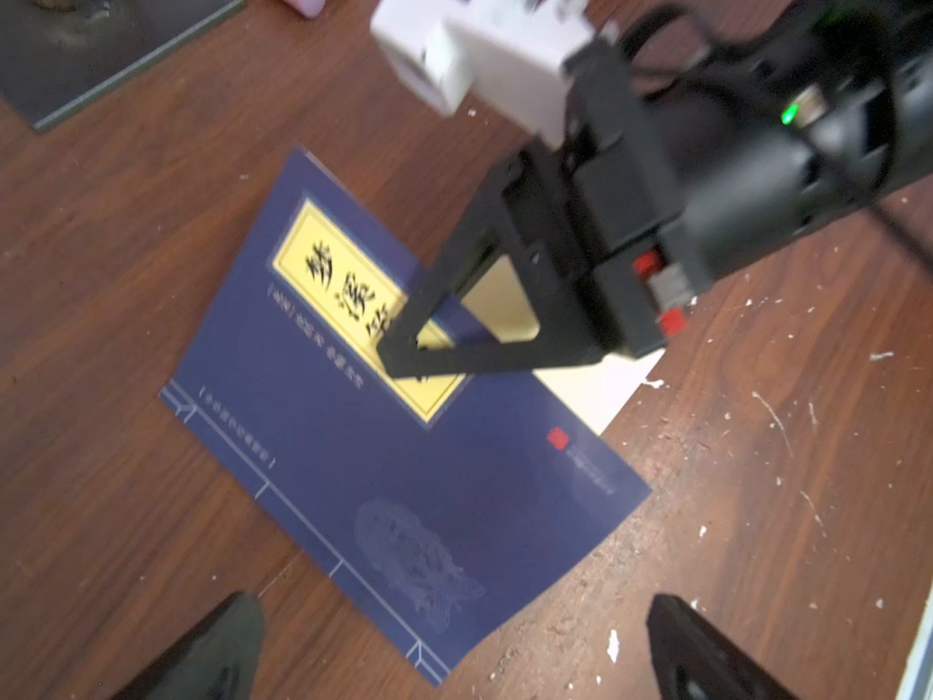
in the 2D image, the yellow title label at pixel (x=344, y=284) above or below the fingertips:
above
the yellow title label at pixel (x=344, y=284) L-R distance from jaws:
left 4.5 cm
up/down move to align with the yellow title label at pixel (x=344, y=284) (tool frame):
up 4.4 cm
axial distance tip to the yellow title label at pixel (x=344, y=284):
9.4 cm
